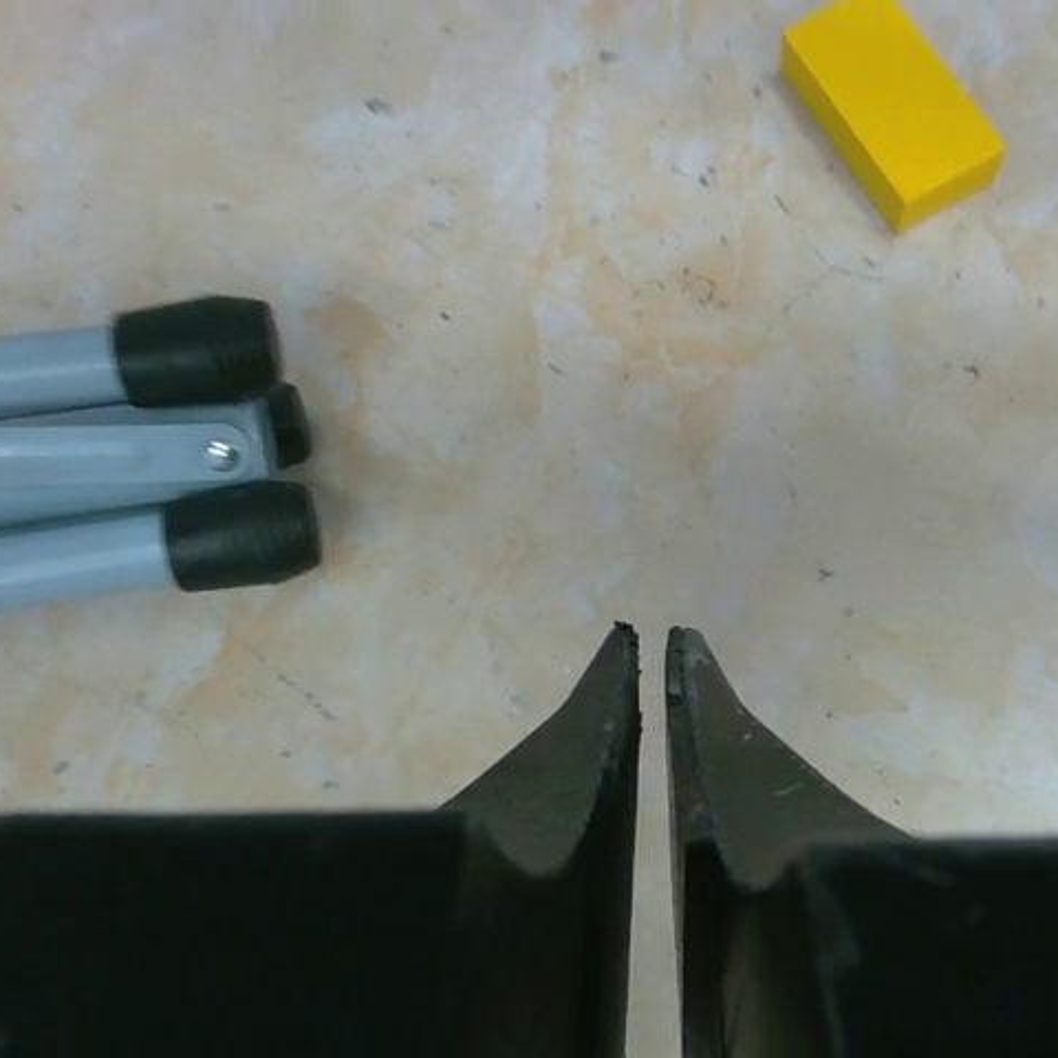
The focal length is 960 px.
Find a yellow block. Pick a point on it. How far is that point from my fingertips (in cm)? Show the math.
Where the fingertips would meet: pixel (654, 653), depth ≈ 14.9 cm
Yellow block: pixel (891, 106), depth ≈ 19.8 cm
Ahead = object depth - fingertip depth = 19.8 - 14.9 = 4.9 cm
Right of the fingertips ≈ 5.0 cm
Down from the fingertips ≈ -10.8 cm
Straight-line distance = √(ahead² + right² + down²) = √(4.9² + 5.0² + (-10.8)²) = 12.9 cm
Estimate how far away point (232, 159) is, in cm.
22.9
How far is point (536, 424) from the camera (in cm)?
20.5
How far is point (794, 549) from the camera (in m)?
0.192
